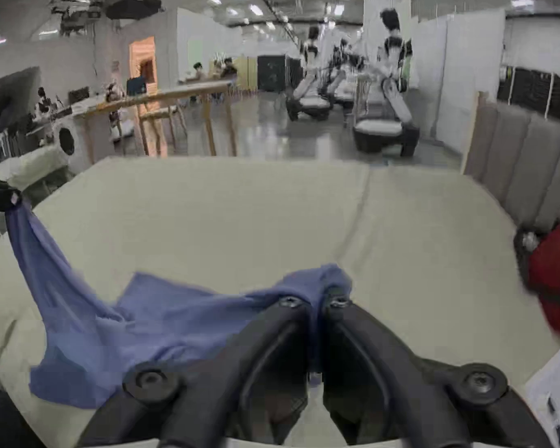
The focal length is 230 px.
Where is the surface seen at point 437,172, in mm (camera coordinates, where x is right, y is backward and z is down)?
(676, -817, -209)

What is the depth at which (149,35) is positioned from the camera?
15.109 ft

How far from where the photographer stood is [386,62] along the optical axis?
1.638 meters

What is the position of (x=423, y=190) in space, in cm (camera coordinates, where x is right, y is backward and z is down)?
(50.4, -69.9, -10.6)

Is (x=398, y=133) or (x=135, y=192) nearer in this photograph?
(x=135, y=192)

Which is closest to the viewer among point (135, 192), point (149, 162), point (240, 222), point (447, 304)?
point (447, 304)

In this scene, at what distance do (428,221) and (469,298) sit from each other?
0.272 meters

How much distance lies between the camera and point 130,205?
0.716 metres

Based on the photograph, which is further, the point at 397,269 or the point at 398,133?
the point at 398,133

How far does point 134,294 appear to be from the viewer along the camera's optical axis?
1.380 ft

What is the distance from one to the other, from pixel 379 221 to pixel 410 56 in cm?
217.3

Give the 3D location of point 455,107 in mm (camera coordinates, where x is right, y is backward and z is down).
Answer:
(2069, -1949, -1349)

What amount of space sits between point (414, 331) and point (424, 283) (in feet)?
0.395

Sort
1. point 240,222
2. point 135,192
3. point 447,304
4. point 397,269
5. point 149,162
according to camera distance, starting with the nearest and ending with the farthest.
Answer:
point 447,304, point 397,269, point 240,222, point 135,192, point 149,162

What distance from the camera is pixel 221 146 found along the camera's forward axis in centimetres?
276.2

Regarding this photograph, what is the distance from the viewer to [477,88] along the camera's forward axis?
1509 millimetres

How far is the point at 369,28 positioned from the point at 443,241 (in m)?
5.577

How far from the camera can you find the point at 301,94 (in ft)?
10.791

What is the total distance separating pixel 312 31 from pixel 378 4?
101.92 inches

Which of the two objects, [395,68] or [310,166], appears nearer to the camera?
[310,166]

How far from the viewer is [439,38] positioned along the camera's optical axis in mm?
1821

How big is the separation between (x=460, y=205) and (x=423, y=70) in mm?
3150

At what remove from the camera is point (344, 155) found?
226.2cm
